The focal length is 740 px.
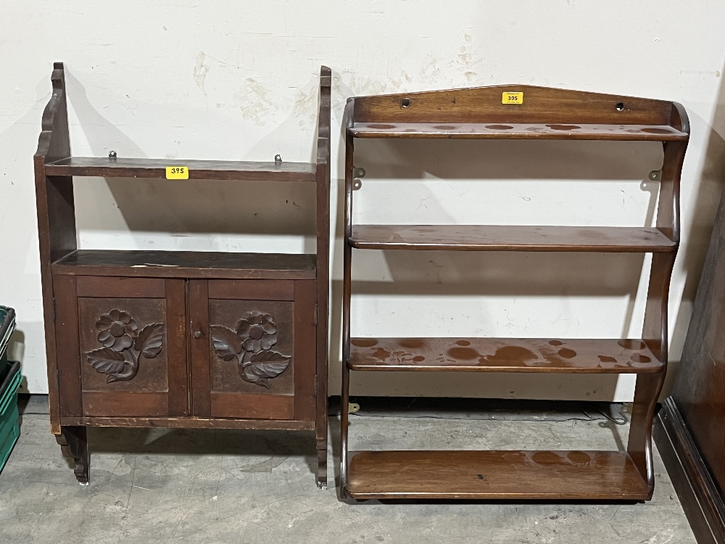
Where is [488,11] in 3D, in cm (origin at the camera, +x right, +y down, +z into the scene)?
(43, -88, 251)

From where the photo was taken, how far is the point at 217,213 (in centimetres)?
275

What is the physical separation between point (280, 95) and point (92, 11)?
2.25 ft

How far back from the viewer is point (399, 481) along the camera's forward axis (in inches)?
101

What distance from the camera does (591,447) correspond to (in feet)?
9.50

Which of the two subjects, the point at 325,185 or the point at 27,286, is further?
the point at 27,286

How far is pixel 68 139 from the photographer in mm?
2619

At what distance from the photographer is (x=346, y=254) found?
2465 millimetres

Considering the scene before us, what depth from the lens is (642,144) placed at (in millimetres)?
2678

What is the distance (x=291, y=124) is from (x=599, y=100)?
1.06 metres

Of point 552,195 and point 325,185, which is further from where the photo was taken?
point 552,195

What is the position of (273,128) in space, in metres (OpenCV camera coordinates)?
(-0.31, -0.51, 2.63)

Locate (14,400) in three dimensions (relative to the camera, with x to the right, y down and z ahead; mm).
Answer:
(-1312, 482, 2801)

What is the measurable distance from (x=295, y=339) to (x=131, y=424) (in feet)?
2.08

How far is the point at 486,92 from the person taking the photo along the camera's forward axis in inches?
98.7

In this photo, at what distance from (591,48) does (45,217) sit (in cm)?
189

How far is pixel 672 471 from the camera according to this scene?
2.73m

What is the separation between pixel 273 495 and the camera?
2584 mm

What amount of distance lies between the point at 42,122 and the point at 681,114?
2072 millimetres

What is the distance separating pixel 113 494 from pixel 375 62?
1.74 meters
